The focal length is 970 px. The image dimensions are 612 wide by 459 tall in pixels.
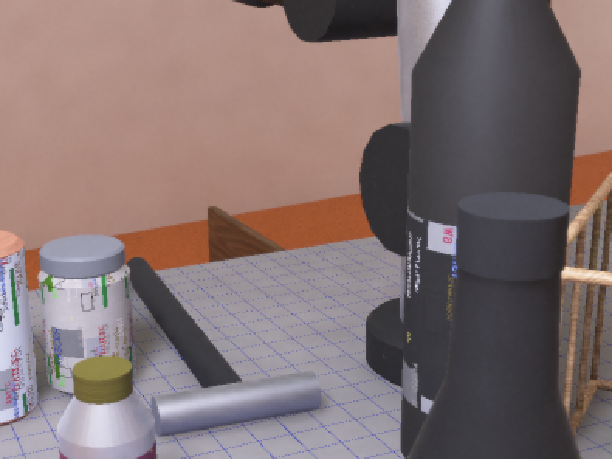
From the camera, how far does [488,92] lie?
0.504 metres

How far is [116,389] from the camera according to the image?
470mm

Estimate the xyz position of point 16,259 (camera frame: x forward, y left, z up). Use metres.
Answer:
(0.612, 0.187, -0.020)

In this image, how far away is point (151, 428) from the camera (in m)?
0.483

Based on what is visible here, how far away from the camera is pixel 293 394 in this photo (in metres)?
0.639

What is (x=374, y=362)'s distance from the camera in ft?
2.326

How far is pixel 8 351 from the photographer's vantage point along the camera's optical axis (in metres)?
0.616

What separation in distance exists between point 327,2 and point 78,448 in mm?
439

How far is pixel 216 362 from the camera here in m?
0.672

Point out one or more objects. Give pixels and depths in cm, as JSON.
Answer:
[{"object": "jar", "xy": [84, 304], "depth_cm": 64.6}, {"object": "hammer", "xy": [213, 372], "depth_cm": 65.9}]

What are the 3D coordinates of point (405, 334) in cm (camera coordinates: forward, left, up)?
(58.4, -5.8, -6.2)

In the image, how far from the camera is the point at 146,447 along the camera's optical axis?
0.480m

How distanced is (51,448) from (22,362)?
0.209 ft
